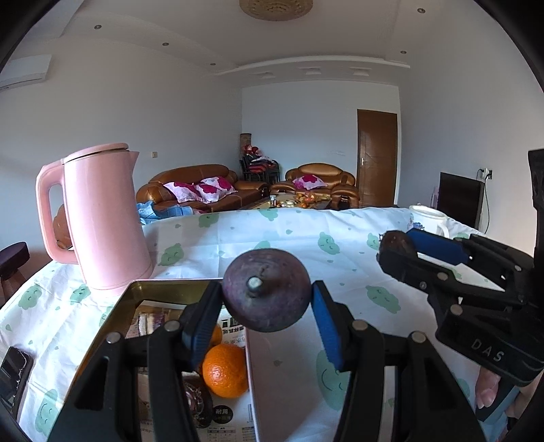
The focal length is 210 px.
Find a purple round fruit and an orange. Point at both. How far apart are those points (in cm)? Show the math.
Purple round fruit: at (267, 294), depth ≈ 9.7 cm
Orange: at (225, 371), depth ≈ 12.6 cm
Difference in the image plane ≈ 7.8 cm
Depth difference = 12.6 − 9.7 = 2.9 cm
Straight-line distance = √(difference in the image plane² + depth difference²) = √(7.8² + 2.9²) = 8.3 cm
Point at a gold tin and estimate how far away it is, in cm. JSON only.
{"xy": [136, 289], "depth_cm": 22.8}
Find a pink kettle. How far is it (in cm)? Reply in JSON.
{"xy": [102, 218], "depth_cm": 23.1}
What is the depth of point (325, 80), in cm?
345.5
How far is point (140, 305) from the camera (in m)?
0.233
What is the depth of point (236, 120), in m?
4.205
